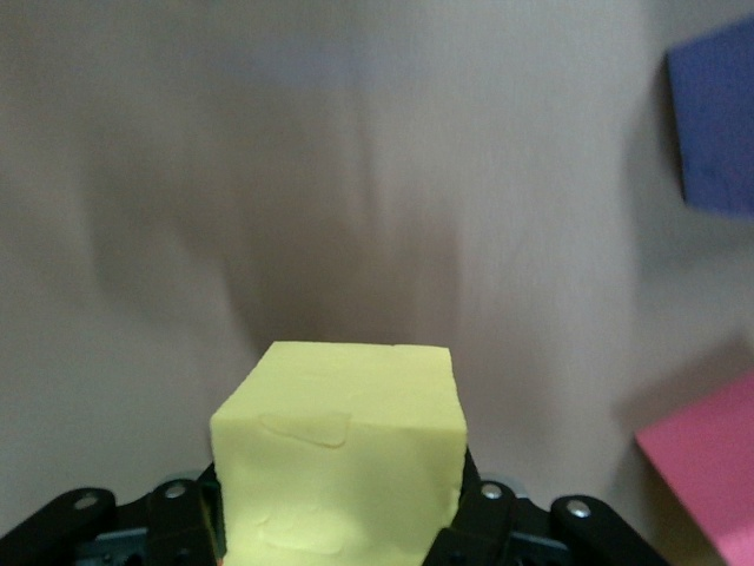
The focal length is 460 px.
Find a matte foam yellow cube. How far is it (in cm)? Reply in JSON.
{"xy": [338, 442], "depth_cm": 10.6}
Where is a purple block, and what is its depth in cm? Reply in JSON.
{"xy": [713, 65], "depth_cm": 14.1}
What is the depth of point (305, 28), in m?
0.165
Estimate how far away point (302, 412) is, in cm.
10.8
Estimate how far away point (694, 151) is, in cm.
16.1
